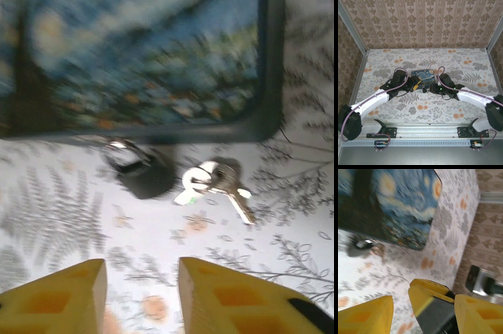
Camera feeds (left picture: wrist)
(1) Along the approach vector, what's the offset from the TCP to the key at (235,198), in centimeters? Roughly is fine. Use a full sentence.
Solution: The forward distance from the fingertips along the tool axis to the key at (235,198) is 7 centimeters.
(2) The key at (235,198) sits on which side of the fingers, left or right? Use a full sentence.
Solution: For alignment with the key at (235,198), the direction of travel is right.
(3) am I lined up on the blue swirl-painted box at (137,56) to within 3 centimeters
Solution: no
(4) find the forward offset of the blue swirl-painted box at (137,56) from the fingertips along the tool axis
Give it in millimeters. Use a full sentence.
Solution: Depth-wise, along the approach, the blue swirl-painted box at (137,56) lies in front of the fingers by 57 millimeters.
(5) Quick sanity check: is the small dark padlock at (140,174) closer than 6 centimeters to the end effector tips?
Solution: no
